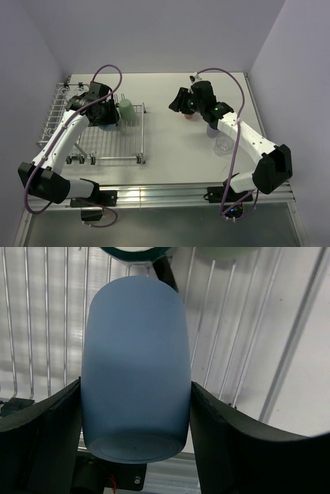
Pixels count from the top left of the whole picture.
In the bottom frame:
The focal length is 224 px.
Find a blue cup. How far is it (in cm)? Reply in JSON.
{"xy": [133, 363], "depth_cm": 11.4}
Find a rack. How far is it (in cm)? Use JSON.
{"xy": [22, 306], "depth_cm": 31.4}
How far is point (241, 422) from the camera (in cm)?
8.2
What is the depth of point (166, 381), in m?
0.115
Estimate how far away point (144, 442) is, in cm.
11.4
